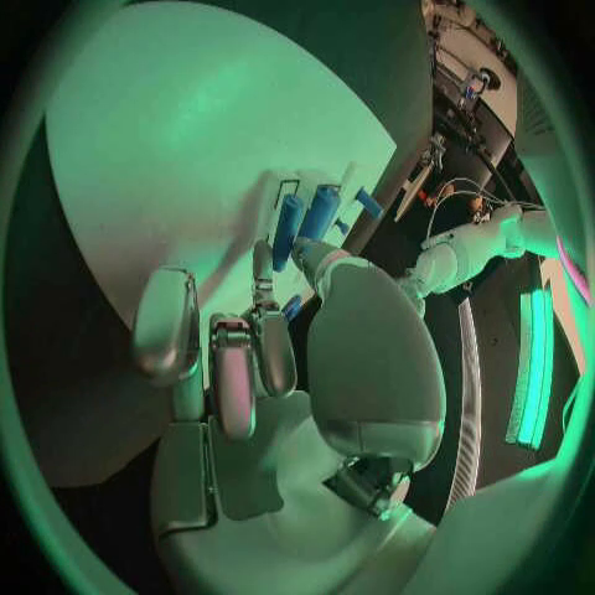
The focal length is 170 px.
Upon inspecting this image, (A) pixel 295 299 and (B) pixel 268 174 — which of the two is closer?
(B) pixel 268 174

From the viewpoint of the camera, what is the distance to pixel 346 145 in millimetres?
136

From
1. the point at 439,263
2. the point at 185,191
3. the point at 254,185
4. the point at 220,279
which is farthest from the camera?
the point at 439,263

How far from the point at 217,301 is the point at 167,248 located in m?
0.077

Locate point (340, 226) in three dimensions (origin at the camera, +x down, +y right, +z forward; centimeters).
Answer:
(-8.0, 6.6, 22.5)

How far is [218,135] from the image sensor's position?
62 millimetres

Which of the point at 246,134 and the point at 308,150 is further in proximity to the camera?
the point at 308,150

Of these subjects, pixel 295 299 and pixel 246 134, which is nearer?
pixel 246 134

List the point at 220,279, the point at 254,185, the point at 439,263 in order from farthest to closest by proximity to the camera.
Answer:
the point at 439,263 > the point at 220,279 > the point at 254,185

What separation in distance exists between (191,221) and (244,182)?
0.123ft

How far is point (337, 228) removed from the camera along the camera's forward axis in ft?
0.849

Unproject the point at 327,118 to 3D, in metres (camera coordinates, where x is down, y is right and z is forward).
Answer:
(-0.109, 0.026, 0.099)

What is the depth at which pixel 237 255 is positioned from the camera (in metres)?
0.134

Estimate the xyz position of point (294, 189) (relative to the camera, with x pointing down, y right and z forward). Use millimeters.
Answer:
(-62, 1, 110)

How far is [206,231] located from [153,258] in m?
0.036

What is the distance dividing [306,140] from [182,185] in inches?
3.48

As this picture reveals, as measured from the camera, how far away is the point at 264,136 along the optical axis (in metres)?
0.080

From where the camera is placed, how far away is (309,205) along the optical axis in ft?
0.420

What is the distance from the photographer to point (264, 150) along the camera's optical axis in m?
0.087

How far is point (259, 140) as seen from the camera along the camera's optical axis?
80 mm

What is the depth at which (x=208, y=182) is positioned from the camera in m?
0.076

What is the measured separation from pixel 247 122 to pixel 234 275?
10.4 centimetres

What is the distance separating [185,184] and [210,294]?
0.086m
